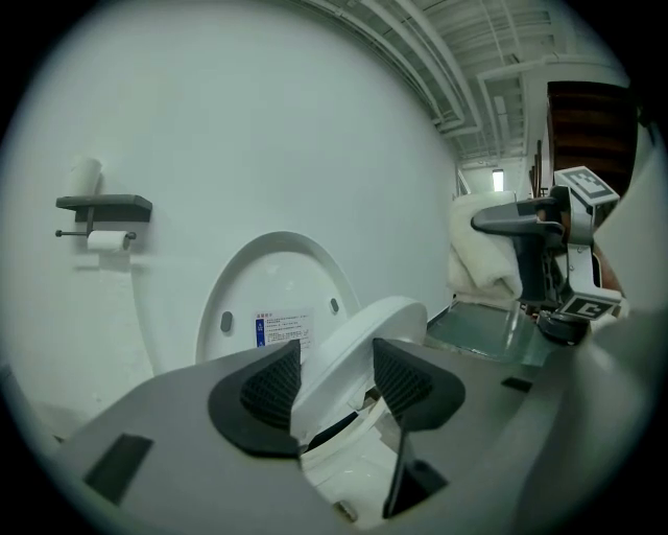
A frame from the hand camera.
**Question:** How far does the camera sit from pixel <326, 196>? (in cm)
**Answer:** It's roughly 55.6 cm from the lens.

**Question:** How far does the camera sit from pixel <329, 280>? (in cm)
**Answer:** It's roughly 41.8 cm from the lens.

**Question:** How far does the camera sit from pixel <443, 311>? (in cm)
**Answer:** It's roughly 164.7 cm from the lens.

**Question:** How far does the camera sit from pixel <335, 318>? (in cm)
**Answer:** It's roughly 41.9 cm from the lens.

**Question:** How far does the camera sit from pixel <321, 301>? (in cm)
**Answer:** It's roughly 40.0 cm from the lens.

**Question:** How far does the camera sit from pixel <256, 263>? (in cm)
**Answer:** It's roughly 30.9 cm from the lens.

